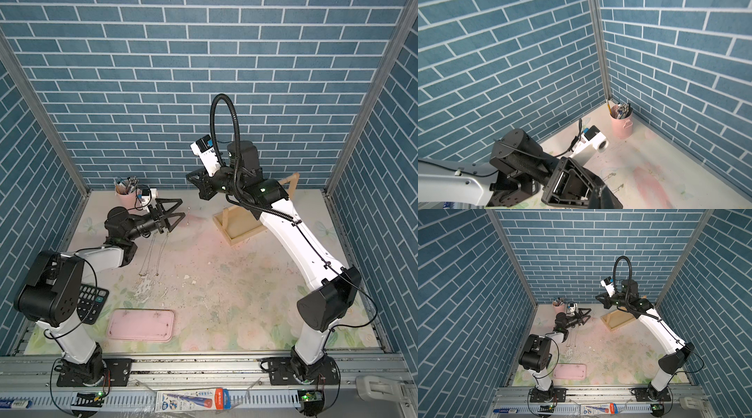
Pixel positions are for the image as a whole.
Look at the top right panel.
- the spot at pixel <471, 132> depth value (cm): 58.5
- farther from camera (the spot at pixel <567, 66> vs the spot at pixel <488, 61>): spot at pixel <567, 66>
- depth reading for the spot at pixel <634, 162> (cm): 50.5
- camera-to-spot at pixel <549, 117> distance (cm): 73.7
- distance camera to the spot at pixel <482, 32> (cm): 48.2
